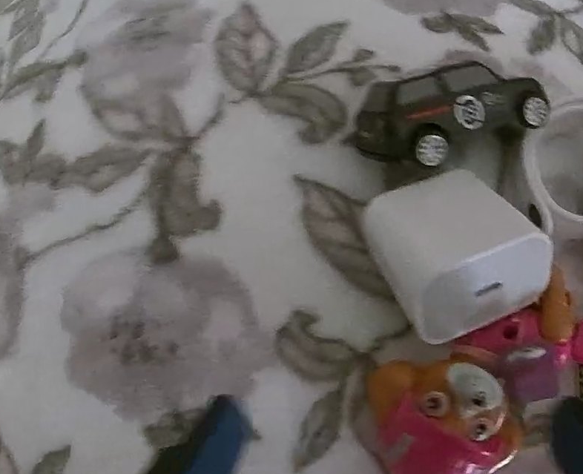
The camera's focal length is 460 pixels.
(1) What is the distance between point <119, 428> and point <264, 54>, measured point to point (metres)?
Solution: 0.148 metres
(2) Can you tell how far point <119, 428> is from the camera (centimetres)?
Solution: Roughly 13.6 centimetres from the viewpoint.
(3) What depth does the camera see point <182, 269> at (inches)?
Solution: I'd estimate 5.9 inches.
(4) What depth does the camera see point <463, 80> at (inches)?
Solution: It's about 5.2 inches away.
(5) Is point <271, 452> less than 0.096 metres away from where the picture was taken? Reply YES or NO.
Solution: NO
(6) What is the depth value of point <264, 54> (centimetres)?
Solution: The depth is 17.6 centimetres.
